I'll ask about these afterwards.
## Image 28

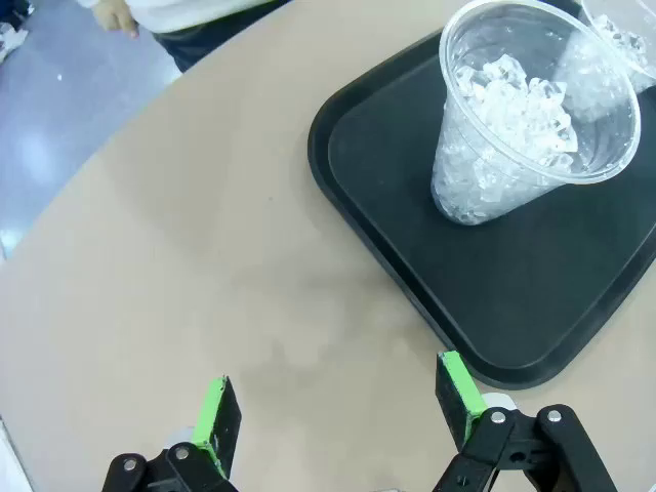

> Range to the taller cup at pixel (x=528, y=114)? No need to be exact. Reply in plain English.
I'd say 150mm.
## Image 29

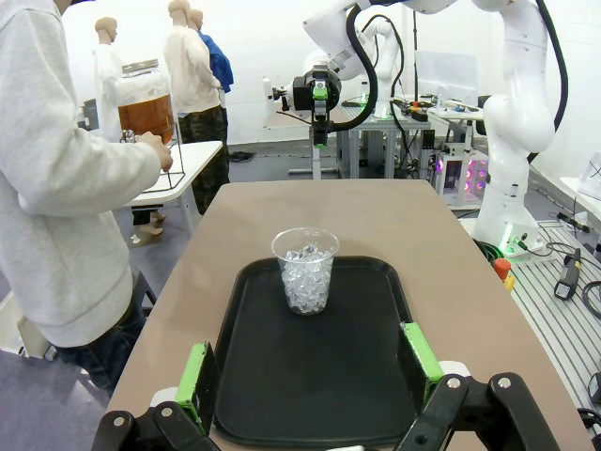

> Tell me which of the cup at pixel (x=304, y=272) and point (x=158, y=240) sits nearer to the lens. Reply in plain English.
The cup at pixel (x=304, y=272), by the look of it.
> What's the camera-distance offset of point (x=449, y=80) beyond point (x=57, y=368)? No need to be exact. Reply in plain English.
Close to 789mm.
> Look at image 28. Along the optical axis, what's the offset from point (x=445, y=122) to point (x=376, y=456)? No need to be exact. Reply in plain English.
Roughly 84mm farther from the camera.
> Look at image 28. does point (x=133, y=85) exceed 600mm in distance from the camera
yep
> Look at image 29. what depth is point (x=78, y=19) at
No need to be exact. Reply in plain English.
Close to 2895mm.
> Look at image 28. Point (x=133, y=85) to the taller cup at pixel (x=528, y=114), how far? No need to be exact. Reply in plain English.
Close to 1650mm.
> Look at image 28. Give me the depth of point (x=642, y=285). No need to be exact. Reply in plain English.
Looks like 241mm.
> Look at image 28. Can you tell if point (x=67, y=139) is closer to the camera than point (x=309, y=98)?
nope
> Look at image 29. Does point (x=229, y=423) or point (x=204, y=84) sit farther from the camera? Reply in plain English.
Point (x=204, y=84), by depth.
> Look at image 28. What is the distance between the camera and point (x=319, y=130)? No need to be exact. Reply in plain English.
Around 265mm.
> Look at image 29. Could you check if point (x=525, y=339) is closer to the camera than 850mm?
yep
